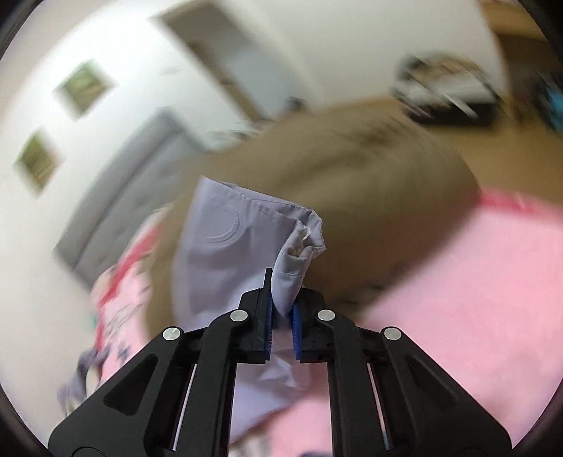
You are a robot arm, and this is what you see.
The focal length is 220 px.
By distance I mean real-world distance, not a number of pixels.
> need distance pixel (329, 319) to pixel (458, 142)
around 130.9 cm
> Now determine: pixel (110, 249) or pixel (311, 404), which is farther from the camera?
pixel (110, 249)
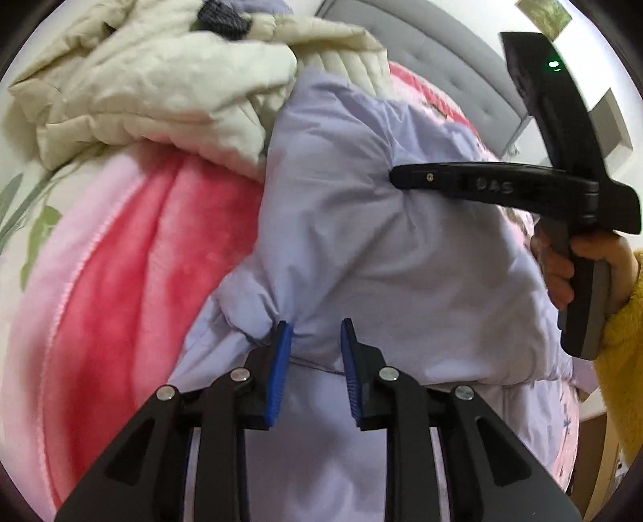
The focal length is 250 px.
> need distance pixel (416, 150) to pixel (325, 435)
around 22.5 cm
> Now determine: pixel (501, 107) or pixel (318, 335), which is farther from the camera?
pixel (501, 107)
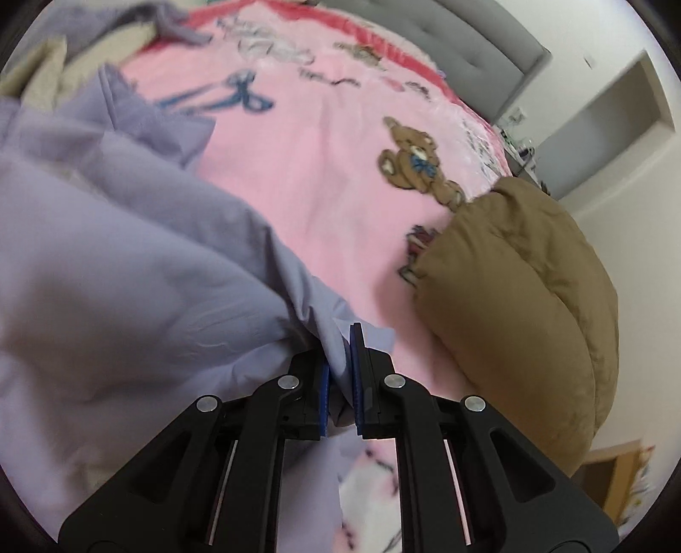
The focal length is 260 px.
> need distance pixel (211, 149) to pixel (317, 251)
around 17.0 cm
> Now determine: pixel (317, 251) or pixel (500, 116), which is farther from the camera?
pixel (500, 116)
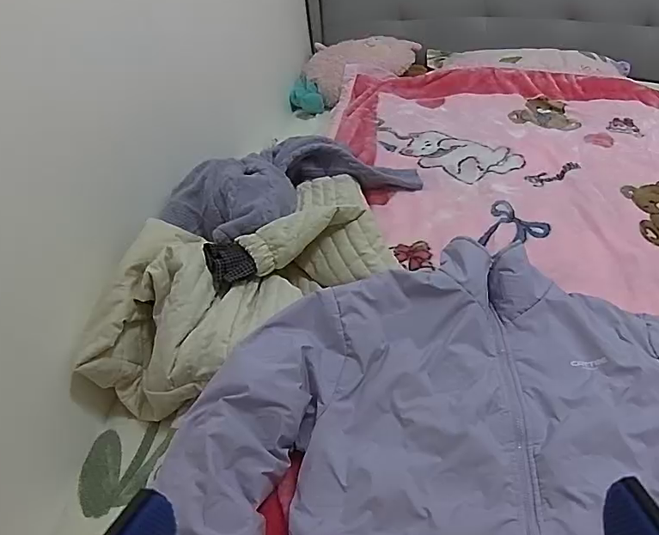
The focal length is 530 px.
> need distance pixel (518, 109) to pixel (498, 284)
around 82.4 cm
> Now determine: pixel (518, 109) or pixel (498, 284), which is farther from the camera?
pixel (518, 109)
